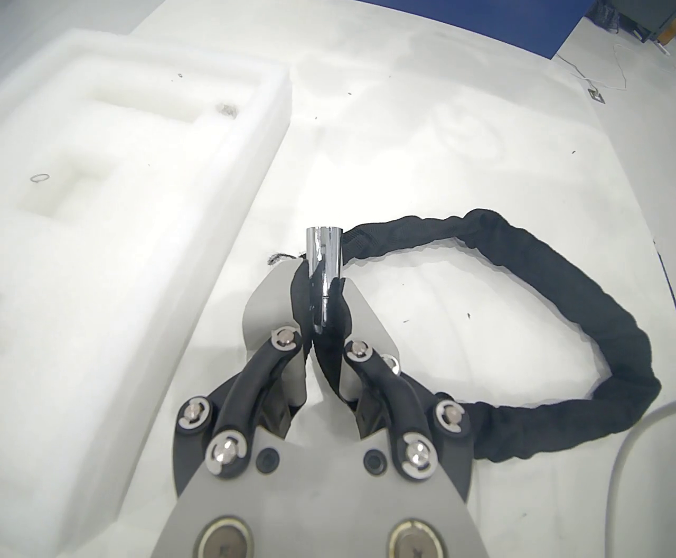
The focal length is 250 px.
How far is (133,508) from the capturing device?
0.113 metres

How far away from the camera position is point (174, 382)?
0.137 meters

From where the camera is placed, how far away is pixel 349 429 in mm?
138

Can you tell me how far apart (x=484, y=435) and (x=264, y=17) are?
0.469 m

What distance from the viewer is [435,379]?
15.4 centimetres

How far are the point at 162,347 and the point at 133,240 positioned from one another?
0.059m

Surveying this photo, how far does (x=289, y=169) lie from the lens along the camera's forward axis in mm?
204

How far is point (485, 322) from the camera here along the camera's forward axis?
0.564 feet

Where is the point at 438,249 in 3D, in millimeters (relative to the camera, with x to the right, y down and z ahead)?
(86, -26, 190)

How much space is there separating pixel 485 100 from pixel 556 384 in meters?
0.304

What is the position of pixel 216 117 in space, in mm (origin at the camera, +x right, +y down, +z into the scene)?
(-74, -115, 171)

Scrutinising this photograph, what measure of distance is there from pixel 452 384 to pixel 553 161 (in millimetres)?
269

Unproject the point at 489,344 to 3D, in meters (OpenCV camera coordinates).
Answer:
(0.111, 0.041, 0.166)

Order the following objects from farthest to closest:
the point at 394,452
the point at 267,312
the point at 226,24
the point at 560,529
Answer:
the point at 226,24 → the point at 560,529 → the point at 267,312 → the point at 394,452

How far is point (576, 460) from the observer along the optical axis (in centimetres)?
14.3

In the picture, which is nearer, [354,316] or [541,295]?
[354,316]

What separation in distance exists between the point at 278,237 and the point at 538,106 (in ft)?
1.210

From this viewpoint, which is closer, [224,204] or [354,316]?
[354,316]

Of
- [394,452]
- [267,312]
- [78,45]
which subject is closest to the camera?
[394,452]

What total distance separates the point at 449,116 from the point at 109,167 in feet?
0.992

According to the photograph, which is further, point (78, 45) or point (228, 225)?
point (78, 45)

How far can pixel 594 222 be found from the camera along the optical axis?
0.739ft

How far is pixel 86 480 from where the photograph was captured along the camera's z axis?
3.46 inches
